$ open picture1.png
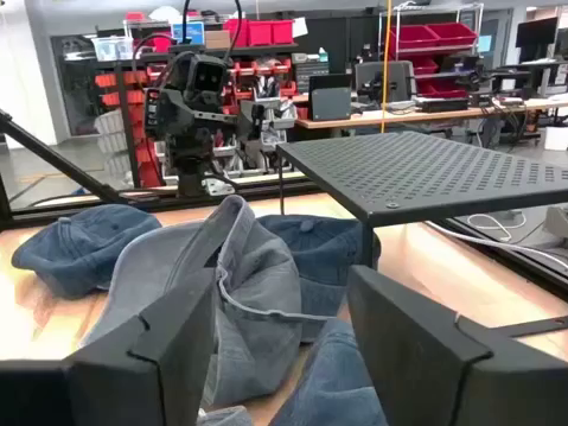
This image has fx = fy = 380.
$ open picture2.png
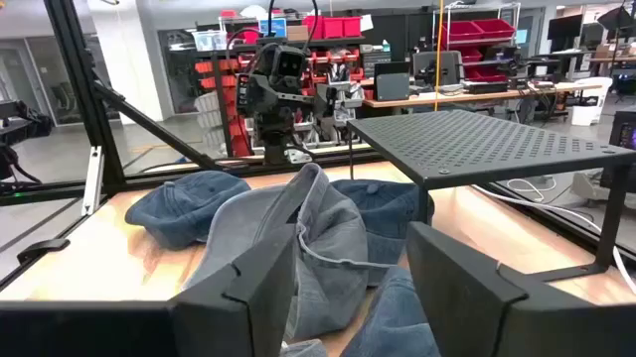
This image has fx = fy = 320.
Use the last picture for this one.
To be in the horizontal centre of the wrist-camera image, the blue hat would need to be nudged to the right.
